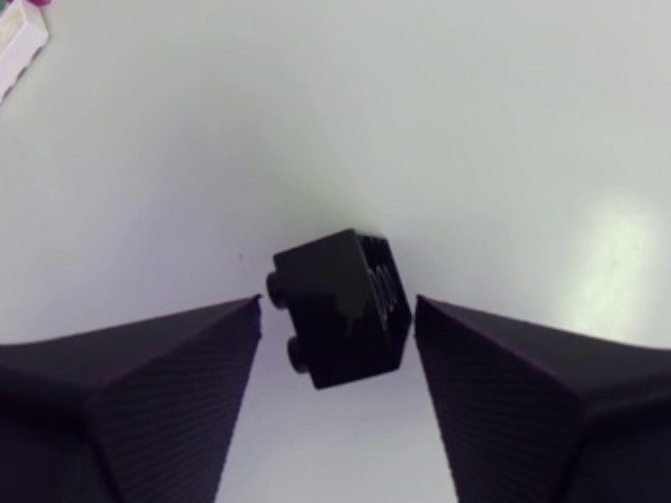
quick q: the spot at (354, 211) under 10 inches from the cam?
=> yes
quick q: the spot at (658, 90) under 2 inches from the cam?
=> no
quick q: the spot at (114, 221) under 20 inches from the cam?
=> yes
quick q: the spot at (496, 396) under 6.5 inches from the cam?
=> yes
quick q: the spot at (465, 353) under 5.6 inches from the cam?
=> yes
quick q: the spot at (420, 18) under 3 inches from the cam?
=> no
